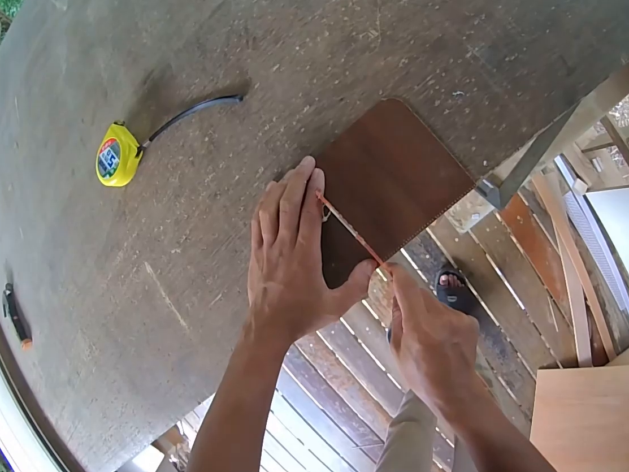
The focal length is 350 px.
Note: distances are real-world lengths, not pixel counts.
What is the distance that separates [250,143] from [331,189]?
99 millimetres

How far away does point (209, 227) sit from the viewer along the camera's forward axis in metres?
0.370

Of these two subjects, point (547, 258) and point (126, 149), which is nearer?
point (126, 149)

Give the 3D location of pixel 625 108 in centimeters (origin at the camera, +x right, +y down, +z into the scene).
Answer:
(377.9, -173.0, 282.6)

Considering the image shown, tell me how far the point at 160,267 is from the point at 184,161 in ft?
0.427

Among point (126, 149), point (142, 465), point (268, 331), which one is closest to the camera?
point (268, 331)

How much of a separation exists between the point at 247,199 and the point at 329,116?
11.7 centimetres

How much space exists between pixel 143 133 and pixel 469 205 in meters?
0.482

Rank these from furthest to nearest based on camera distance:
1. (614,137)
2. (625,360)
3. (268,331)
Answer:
(625,360), (614,137), (268,331)

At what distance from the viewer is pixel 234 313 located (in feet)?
1.216

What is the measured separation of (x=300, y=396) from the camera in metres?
1.278

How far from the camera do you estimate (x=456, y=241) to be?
41.23 inches

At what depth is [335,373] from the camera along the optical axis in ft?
3.979

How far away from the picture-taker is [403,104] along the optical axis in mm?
292

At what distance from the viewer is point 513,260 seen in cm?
99.9

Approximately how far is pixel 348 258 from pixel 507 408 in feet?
3.696

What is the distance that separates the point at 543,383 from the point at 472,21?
1228mm

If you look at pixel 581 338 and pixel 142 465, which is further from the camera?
pixel 142 465

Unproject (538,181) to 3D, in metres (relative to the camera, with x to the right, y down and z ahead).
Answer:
(0.720, -0.189, 0.950)

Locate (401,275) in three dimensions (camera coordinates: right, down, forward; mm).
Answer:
(75, 35, 295)

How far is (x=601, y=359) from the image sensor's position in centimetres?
88.6

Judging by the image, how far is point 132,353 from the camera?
43.9 centimetres
